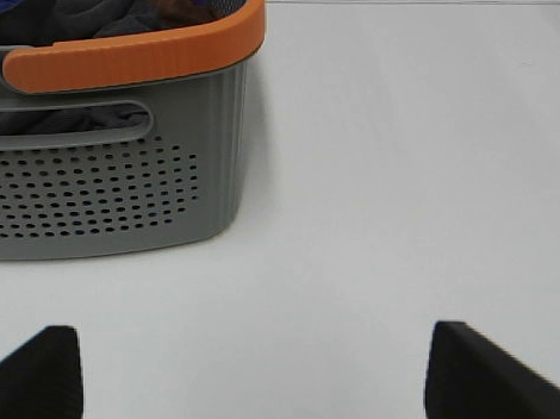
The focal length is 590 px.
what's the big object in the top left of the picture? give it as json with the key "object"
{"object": "laundry basket"}
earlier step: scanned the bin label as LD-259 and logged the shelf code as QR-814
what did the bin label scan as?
it scanned as LD-259
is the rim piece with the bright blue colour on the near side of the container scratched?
that rim piece is orange, not blue
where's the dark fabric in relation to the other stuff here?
the dark fabric is inside the basket.
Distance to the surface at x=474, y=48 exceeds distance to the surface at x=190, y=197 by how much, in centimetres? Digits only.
26.0
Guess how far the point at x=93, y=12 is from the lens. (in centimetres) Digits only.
50.9
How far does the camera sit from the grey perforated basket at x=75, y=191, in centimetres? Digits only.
37.4
